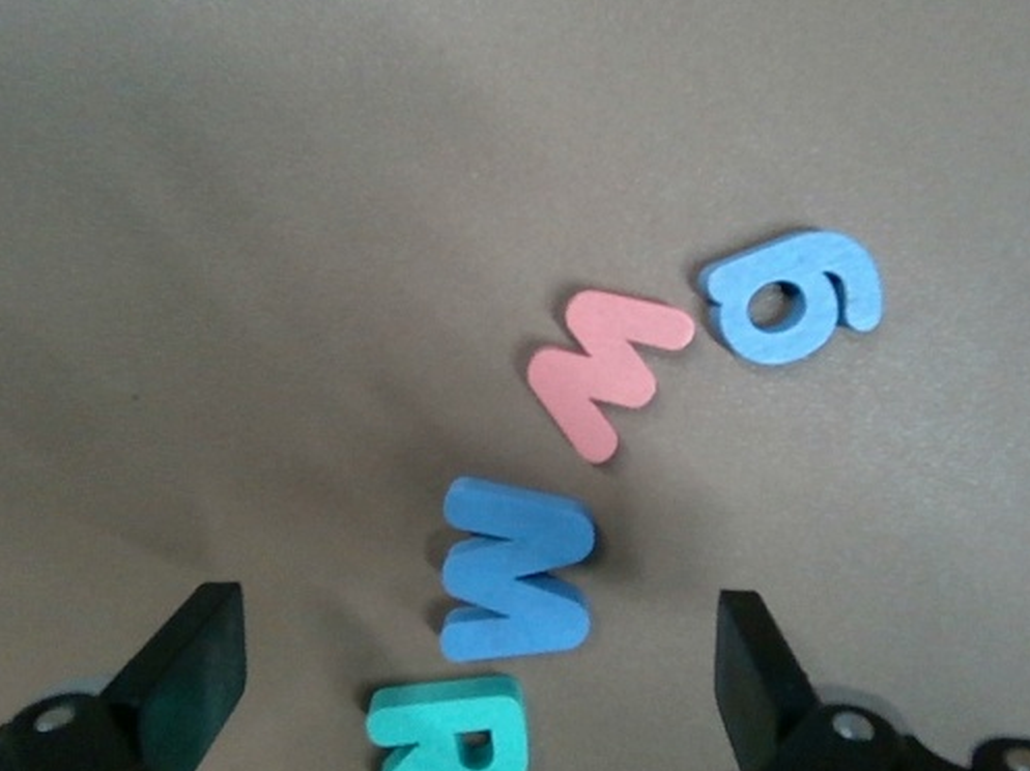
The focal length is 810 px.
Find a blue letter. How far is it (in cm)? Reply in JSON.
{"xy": [529, 612], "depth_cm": 16.7}
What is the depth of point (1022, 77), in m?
0.160
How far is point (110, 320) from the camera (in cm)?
16.7
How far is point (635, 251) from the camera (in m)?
0.165
